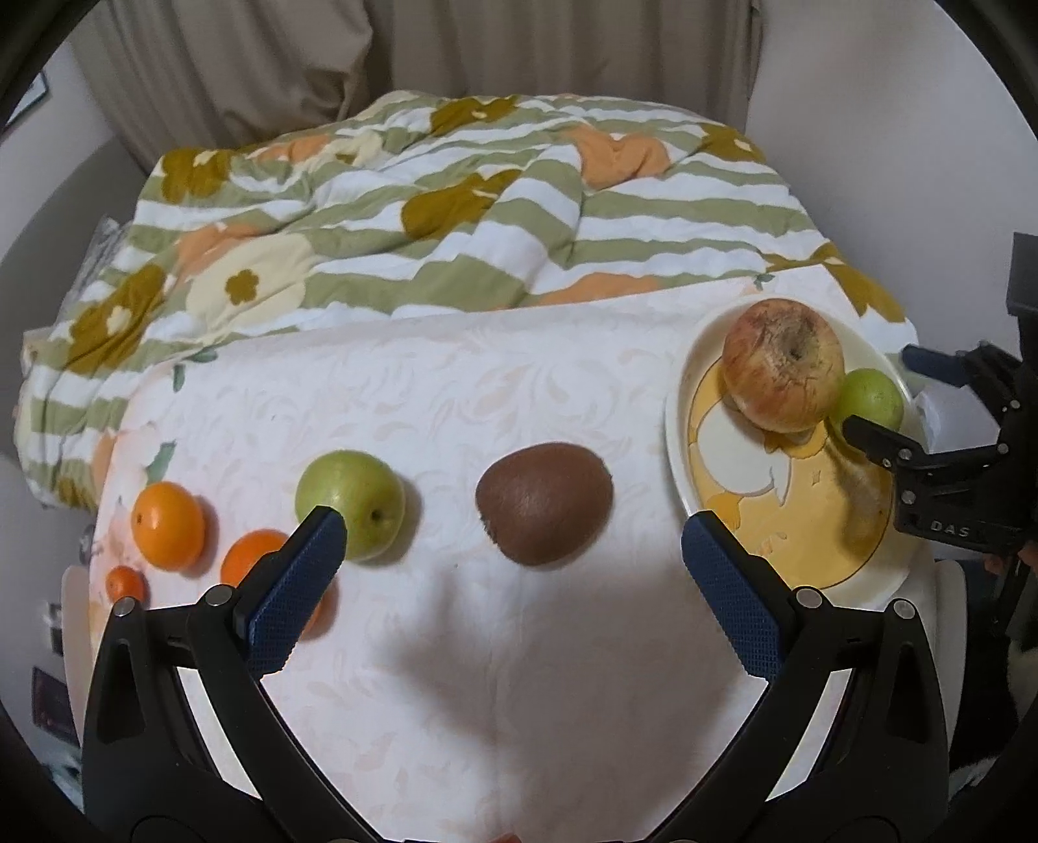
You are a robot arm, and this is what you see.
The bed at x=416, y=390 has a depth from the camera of 23.6 centimetres.
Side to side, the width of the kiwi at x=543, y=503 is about 6.1 centimetres.
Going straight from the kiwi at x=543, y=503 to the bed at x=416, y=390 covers 11.4 centimetres.
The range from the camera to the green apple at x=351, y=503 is 15.8 centimetres.
